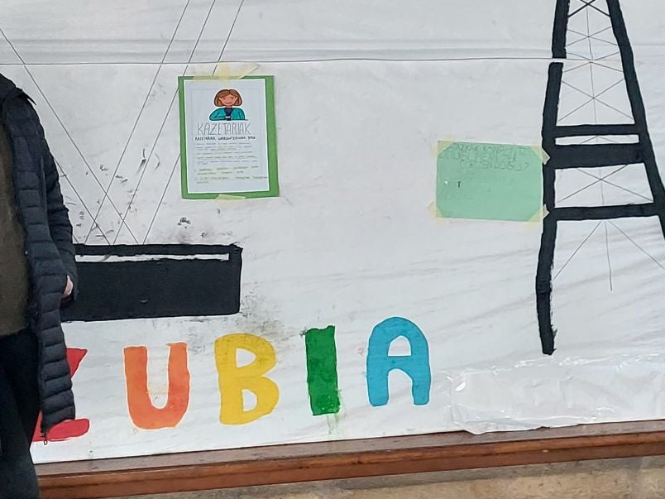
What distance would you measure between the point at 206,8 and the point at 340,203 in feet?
2.03

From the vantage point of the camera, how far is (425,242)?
4.08 metres

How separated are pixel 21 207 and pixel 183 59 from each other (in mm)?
690

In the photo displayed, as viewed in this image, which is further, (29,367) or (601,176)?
(601,176)

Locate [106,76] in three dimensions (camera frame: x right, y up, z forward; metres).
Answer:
(-0.57, 0.44, 3.88)

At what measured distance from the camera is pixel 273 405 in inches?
159

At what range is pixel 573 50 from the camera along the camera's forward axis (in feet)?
13.4

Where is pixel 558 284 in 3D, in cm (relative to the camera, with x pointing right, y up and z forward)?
(62, -10, 415)

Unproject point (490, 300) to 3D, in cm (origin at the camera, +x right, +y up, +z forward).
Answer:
(43, -14, 412)

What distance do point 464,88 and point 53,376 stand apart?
1.33 m

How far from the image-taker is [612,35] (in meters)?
4.10

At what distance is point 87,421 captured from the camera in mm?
3956

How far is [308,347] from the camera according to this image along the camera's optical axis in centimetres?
405

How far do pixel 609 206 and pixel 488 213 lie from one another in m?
0.35

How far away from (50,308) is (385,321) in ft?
3.24

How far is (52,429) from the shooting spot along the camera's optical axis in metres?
3.91

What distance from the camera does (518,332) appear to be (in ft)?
13.6

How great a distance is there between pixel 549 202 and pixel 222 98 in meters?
0.93

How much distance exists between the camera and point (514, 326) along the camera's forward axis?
13.6 ft
